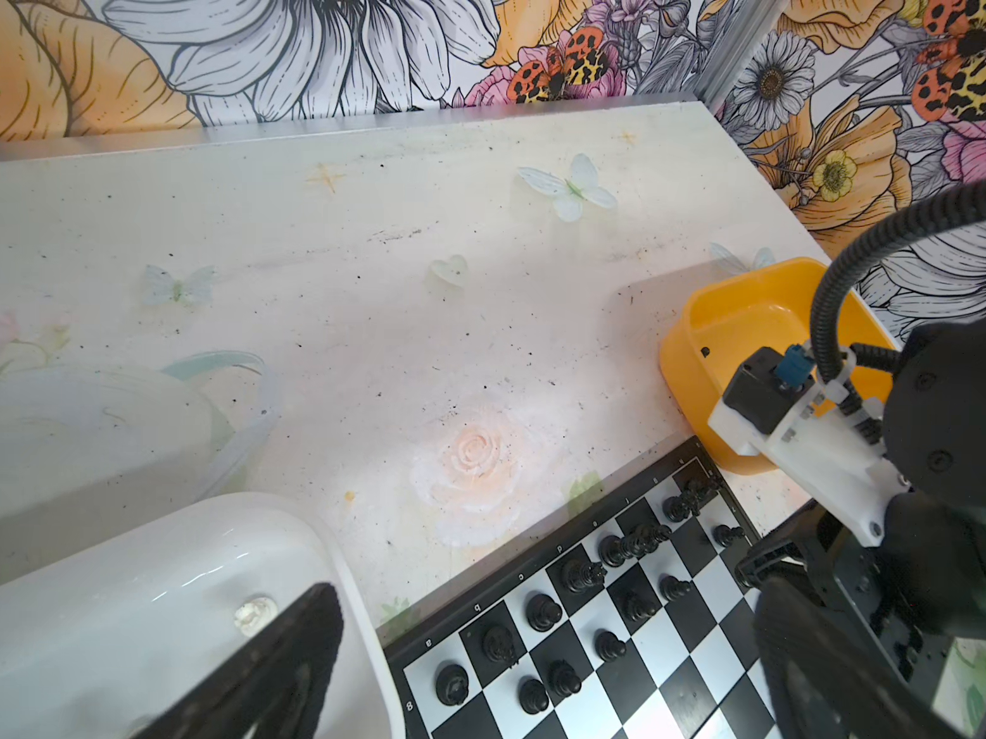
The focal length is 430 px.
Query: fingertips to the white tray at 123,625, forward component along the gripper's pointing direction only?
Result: 8.2 centimeters forward.
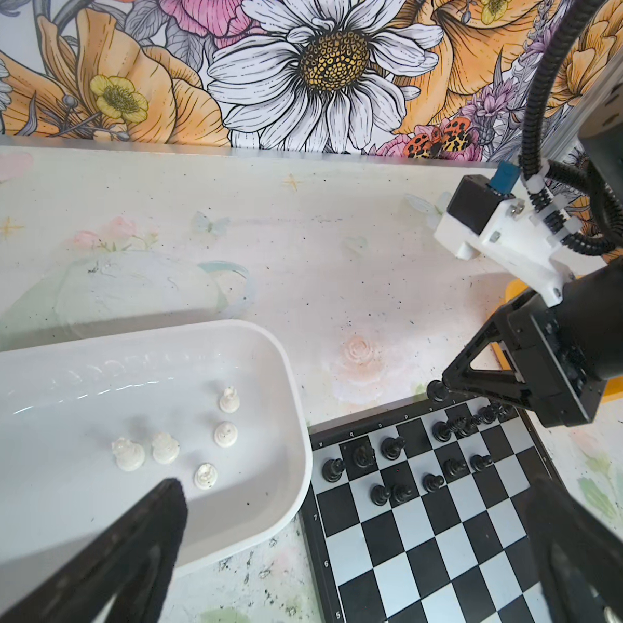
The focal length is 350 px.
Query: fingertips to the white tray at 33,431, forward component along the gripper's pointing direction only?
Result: 14.7 centimeters forward.
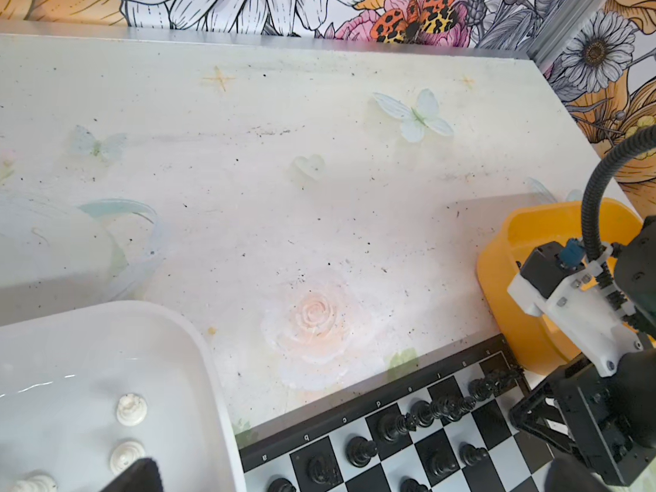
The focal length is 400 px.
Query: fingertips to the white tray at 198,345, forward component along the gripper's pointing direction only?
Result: 13.4 centimeters forward.
